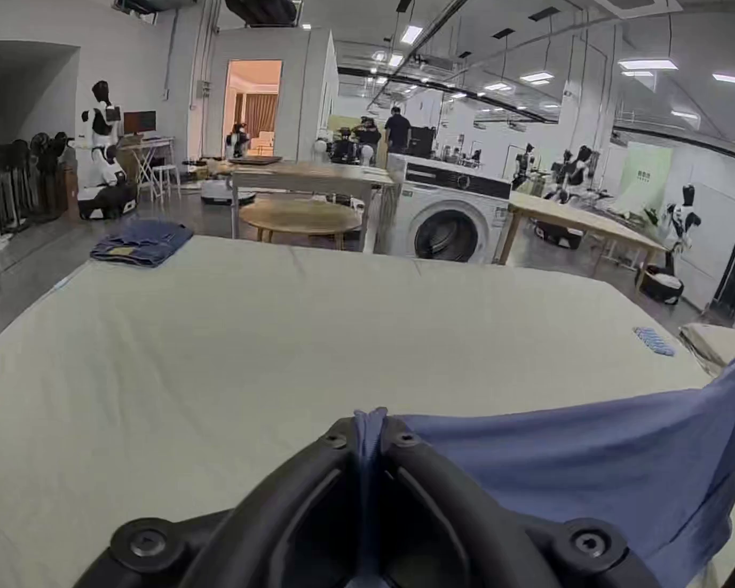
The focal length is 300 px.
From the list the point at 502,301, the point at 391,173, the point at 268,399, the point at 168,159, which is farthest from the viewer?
the point at 168,159

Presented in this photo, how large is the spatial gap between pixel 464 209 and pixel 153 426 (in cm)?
147.0

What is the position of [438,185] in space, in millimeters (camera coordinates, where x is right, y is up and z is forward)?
(336, 512, 1348)

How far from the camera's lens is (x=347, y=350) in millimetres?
529

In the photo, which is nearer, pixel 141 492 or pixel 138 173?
pixel 141 492

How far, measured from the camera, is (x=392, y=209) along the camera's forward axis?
4.858 feet

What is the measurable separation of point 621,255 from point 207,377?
5.566 m

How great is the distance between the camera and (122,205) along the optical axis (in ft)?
8.129

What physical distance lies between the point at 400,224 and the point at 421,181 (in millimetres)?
235

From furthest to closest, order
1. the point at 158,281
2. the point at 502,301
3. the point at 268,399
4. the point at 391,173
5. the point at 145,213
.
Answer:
the point at 145,213
the point at 391,173
the point at 502,301
the point at 158,281
the point at 268,399

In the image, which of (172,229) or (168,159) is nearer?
(172,229)

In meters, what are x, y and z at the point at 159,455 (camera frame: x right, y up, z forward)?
(-0.251, -0.198, 0.280)

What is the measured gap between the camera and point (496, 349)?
59.2 centimetres

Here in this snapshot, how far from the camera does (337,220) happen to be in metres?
1.723

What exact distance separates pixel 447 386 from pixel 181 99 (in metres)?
6.116

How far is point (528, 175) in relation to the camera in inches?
223.80

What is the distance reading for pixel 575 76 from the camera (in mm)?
4379

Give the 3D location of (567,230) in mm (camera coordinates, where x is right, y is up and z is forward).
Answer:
(2871, 887, 3711)

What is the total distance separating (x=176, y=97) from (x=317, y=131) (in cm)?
283.5

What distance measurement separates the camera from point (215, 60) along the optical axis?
4.246m

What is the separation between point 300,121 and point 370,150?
3.561m

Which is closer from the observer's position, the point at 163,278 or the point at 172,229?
the point at 163,278

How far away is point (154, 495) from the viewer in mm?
235
